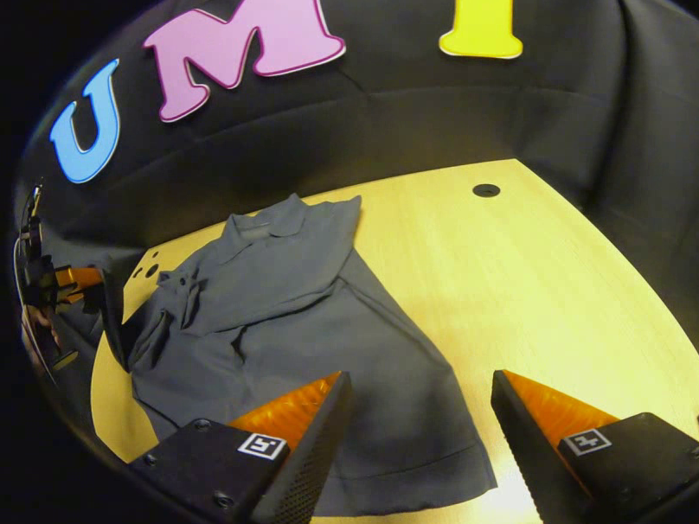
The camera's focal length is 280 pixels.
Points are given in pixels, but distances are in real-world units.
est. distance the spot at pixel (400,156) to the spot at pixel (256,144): 300 millimetres
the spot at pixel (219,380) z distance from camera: 284 millimetres
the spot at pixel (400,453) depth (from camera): 194 millimetres
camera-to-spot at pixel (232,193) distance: 599 millimetres
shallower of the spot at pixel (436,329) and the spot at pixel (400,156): the spot at pixel (436,329)
